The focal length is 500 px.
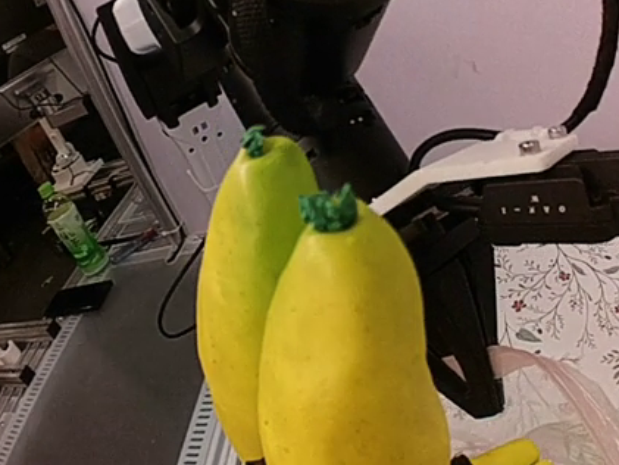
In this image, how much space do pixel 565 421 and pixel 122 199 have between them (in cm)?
114.0

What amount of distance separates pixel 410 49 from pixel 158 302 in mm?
577

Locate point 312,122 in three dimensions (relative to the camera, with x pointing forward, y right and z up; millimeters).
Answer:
(200, 1, 44)

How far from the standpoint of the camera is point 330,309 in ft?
0.20

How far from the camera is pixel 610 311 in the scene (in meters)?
0.51

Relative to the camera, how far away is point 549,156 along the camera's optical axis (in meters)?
0.14

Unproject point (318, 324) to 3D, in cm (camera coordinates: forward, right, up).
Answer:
(6.1, 0.1, -1.1)

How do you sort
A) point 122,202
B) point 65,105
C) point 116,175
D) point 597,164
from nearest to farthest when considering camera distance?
point 597,164
point 65,105
point 122,202
point 116,175

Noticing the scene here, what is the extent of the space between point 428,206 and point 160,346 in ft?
2.09

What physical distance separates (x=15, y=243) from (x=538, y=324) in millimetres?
3932

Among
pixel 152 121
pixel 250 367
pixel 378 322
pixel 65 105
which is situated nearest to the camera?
pixel 378 322

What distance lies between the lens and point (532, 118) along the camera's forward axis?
713 millimetres

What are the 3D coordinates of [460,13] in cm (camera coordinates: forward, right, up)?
(63.6, 20.9, 30.8)

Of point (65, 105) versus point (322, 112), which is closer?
point (322, 112)

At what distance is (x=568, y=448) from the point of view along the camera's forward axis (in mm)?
408

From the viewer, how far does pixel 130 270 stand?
0.95 metres

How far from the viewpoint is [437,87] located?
2.339 feet

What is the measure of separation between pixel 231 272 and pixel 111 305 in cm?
87.4

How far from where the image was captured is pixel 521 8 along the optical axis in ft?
2.01

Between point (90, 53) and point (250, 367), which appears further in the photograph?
point (90, 53)

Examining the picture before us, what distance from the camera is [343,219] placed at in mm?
63

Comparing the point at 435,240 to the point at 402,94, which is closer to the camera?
the point at 435,240

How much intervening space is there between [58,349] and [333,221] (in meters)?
0.91
